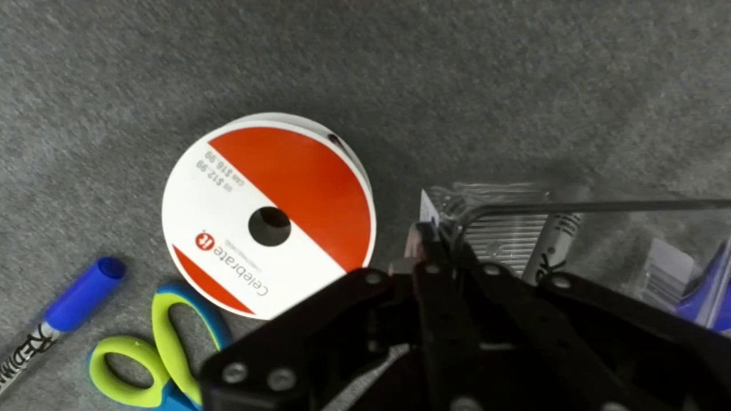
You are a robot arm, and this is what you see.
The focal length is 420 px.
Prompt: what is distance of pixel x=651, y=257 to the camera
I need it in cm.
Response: Looks like 24.4 cm.

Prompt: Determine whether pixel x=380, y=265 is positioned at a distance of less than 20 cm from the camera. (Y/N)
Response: N.

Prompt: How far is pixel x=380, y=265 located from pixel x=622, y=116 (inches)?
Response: Straight line: 5.8 in.

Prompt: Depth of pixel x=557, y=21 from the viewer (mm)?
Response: Looks like 197 mm.

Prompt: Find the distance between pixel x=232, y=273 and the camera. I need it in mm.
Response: Depth: 208 mm.

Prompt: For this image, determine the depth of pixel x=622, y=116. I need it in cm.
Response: 21.2 cm, roughly.

